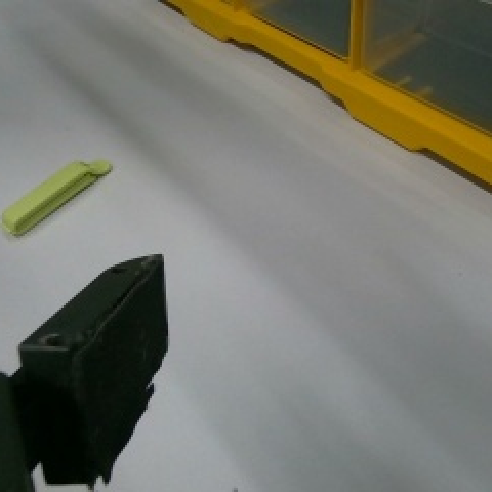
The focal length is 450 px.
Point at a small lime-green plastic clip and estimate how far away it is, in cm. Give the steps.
Position in the image: (76, 175)
Edges: (4, 228), (99, 160)
Span in the image = √((99 - 4)² + (228 - 160)²) = 117 px
Physical span ≈ 6.5 cm
Depth = focal length · physical span / span in the image = 450 · 6.5 / 117 = 25.0 cm
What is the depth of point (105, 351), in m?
0.070
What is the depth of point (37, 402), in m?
0.065
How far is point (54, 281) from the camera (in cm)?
22.3
